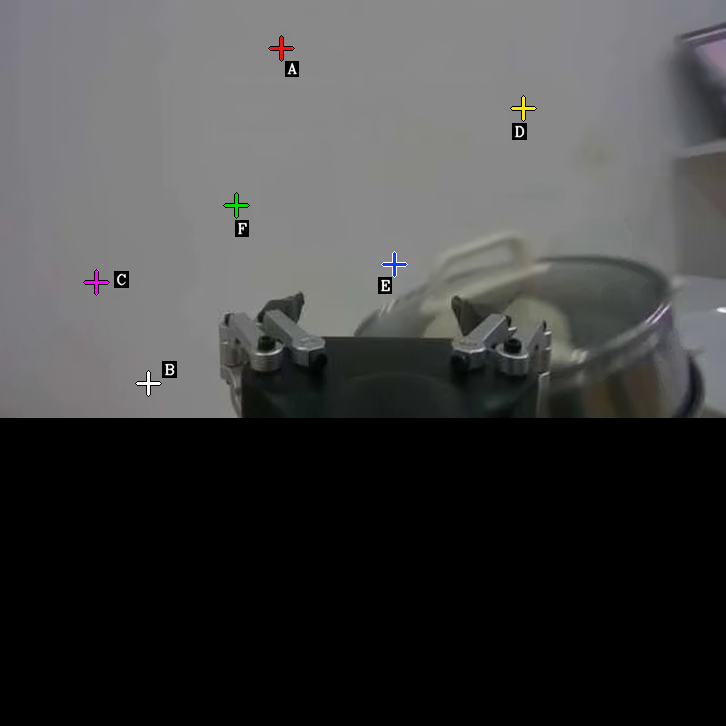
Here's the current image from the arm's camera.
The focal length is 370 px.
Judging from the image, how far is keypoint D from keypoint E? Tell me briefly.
401 mm or so.
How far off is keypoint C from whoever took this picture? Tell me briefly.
Looks like 619 mm.
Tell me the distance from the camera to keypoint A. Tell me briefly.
648 mm or so.
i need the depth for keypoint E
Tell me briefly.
704 mm from the camera.
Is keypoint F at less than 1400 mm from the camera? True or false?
true
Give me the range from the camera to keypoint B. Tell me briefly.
Around 643 mm.
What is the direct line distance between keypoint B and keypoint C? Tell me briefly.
195 mm
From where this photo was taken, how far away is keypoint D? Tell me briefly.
738 mm from the camera.
